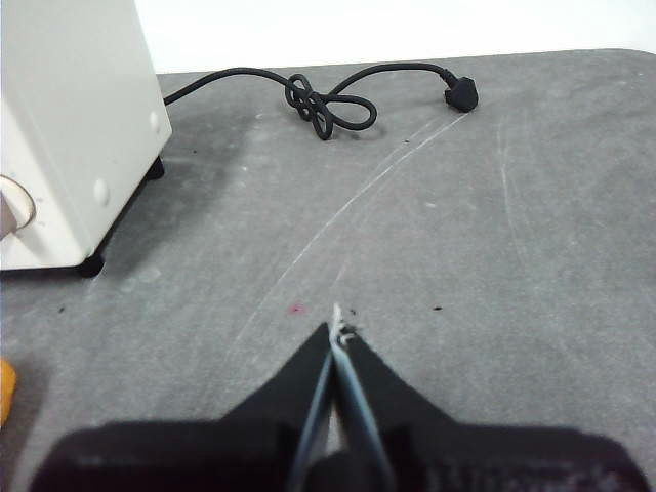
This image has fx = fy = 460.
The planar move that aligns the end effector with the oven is 16.2 cm left and 3.3 cm up.
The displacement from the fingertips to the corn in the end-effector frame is 16.7 cm left, 8.1 cm down and 7.6 cm forward.
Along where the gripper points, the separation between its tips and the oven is 17.7 cm.
